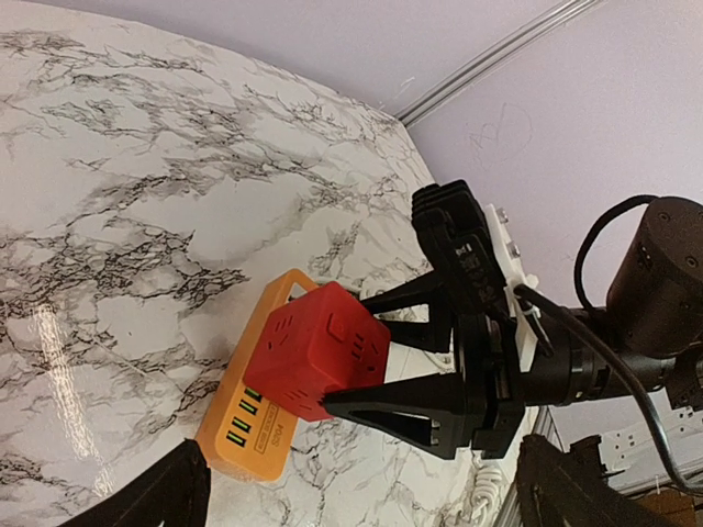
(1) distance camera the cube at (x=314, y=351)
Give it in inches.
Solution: 7.1
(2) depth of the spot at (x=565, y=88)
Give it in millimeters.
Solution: 622
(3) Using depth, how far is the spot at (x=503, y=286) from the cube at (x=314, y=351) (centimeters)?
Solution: 9.5
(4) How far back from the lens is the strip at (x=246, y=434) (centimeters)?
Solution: 19.2
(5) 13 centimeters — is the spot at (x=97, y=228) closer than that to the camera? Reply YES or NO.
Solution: NO
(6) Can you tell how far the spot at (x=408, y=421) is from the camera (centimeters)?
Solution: 19.5
